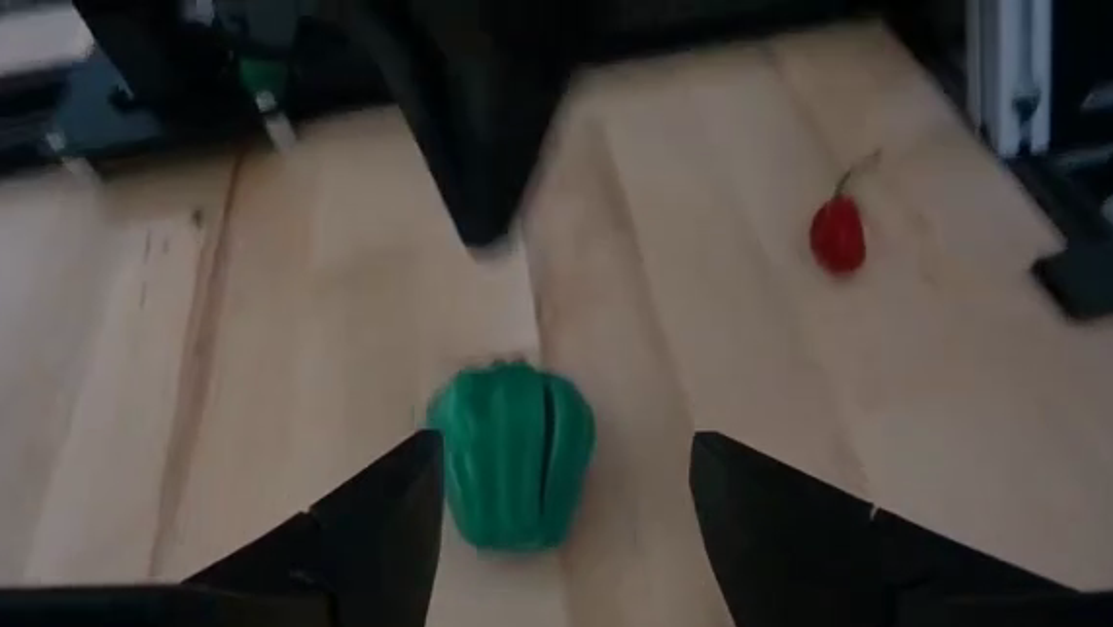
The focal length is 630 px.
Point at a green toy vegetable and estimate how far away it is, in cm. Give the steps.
Location: (510, 415)
Opposite edges: (511, 363), (511, 550)
Size in the image = 550 - 363 = 187 px
Actual size ~ 5.3 cm
Distance from the camera = focal length * actual size / size in the image = 630 * 5.3 / 187 = 17.9 cm
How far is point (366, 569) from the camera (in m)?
0.07
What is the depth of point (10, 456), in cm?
24.1
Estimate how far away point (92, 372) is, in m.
0.26
